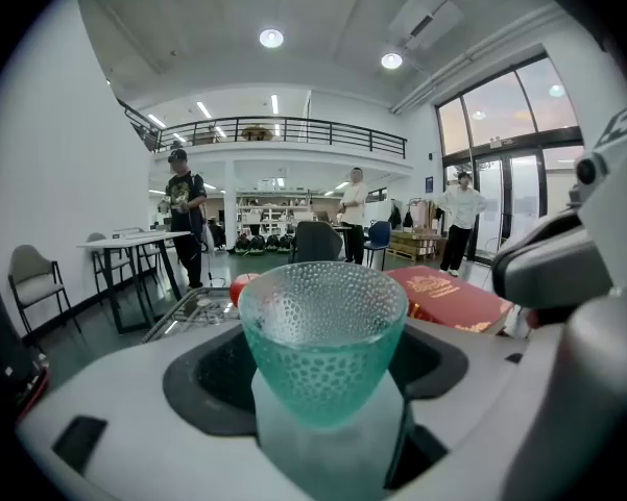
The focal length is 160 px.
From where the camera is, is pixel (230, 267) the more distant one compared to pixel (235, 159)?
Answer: nope
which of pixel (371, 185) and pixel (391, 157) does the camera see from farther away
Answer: Pixel (371, 185) is the farther one.
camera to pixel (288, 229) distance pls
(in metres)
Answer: Depth: 4.25 m.
